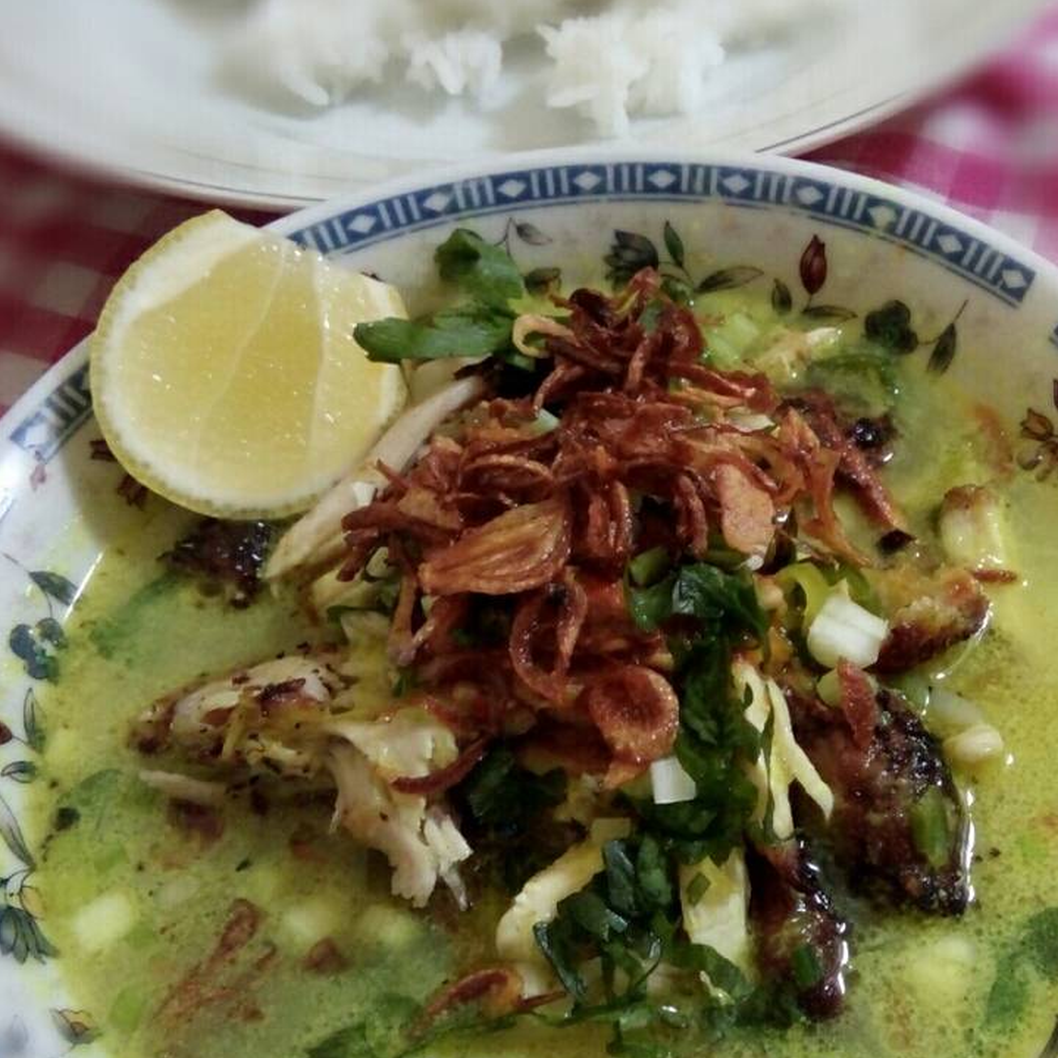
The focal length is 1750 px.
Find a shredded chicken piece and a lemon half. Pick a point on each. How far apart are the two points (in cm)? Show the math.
Shredded chicken piece: at (324, 744), depth ≈ 26.4 cm
Lemon half: at (241, 371), depth ≈ 28.1 cm
Offset in the image plane ≈ 6.1 cm
Depth offset = 28.1 − 26.4 = 1.7 cm
Straight-line distance = √(offset in the image plane² + depth offset²) = √(6.1² + 1.7²) = 6.3 cm
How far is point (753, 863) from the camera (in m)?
0.256
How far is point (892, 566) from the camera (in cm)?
28.7
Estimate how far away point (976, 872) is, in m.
0.259
